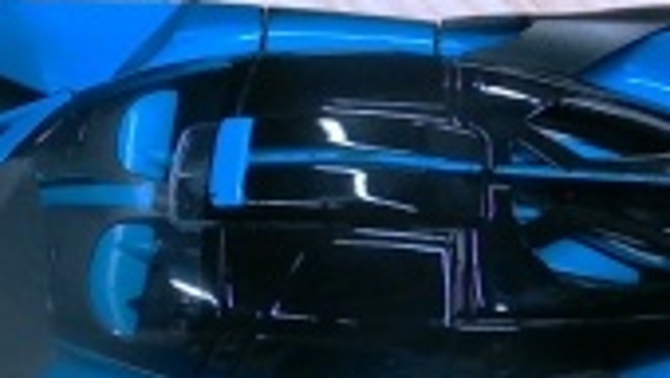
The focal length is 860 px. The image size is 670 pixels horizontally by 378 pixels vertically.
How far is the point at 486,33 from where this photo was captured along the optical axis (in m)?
0.113

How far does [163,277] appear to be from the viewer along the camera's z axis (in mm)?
98

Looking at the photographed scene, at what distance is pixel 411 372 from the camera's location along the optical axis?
0.093 m

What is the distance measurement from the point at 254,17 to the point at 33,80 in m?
0.031

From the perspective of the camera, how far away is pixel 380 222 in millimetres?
93

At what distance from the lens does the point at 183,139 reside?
0.104m

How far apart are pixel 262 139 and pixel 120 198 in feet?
0.069

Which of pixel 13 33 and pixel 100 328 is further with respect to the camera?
pixel 13 33

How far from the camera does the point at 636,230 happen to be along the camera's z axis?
3.79 inches

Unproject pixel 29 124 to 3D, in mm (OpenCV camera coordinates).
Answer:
(-40, -9, 114)

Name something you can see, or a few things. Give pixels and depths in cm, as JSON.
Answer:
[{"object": "toy car", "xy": [380, 250], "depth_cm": 9.3}]

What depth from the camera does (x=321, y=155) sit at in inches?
3.72

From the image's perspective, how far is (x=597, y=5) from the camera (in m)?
0.153

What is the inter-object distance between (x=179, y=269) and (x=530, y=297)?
1.54 inches

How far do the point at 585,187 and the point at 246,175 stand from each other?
0.124 ft

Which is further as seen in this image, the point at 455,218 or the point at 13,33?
the point at 13,33

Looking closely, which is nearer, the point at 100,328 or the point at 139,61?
the point at 100,328

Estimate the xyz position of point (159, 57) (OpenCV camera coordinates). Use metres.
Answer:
(-0.024, -0.018, 0.116)
